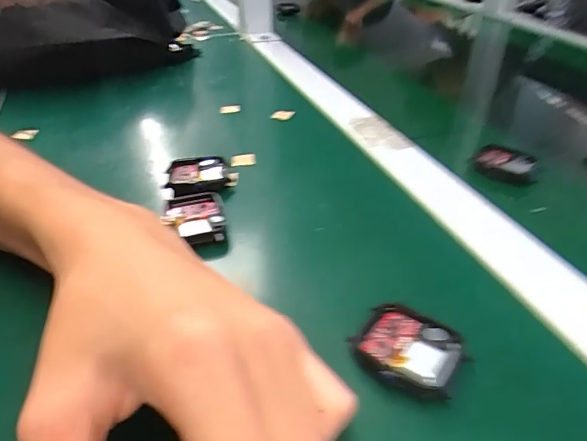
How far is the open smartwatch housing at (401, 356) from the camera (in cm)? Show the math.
Opposite edges: (349, 337), (447, 387)
Real span ≈ 4.9 cm
Span in the image = √((447 - 349)² + (387 - 337)²) = 110 px
Focal length ≈ 440 px
Distance from the camera = focal length × real span / span in the image = 440 × 4.9 / 110 = 19.6 cm
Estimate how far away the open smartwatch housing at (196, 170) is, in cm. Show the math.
Opposite edges: (165, 173), (227, 166)
Real span ≈ 4.5 cm
Span in the image = √((227 - 165)² + (173 - 166)²) = 62 px
Distance from the camera = focal length × real span / span in the image = 440 × 4.5 / 62 = 31.9 cm
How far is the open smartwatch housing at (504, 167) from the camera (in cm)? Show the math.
Opposite edges: (474, 156), (536, 174)
Real span ≈ 4.9 cm
Span in the image = √((536 - 474)² + (174 - 156)²) = 65 px
Distance from the camera = focal length × real span / span in the image = 440 × 4.9 / 65 = 33.2 cm
